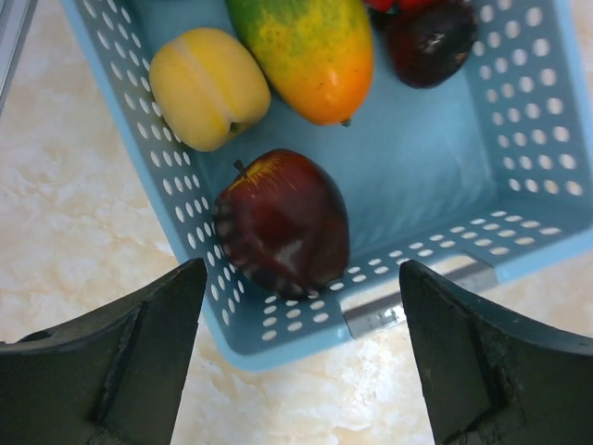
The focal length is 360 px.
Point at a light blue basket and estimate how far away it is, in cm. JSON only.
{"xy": [520, 120], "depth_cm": 20.3}
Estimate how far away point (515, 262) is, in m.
0.180
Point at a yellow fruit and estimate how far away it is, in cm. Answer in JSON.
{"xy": [209, 88], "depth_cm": 18.6}
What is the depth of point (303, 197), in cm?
18.1
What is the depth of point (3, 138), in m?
0.242
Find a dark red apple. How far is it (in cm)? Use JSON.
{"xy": [283, 222], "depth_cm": 18.0}
